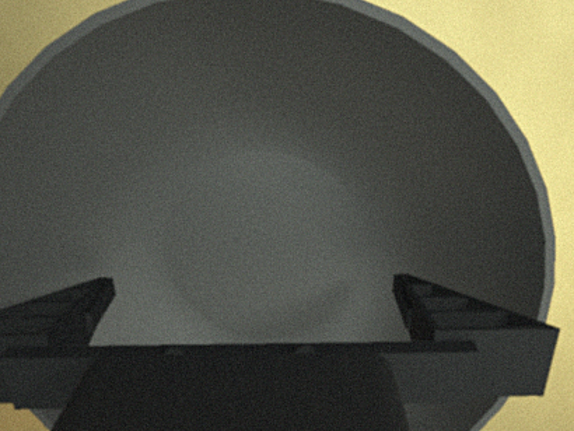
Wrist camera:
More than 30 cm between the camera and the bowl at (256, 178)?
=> No.
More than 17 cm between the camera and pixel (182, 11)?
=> No.
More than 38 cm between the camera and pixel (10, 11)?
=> No.
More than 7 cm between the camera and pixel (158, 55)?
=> Yes.
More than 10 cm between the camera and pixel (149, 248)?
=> Yes.
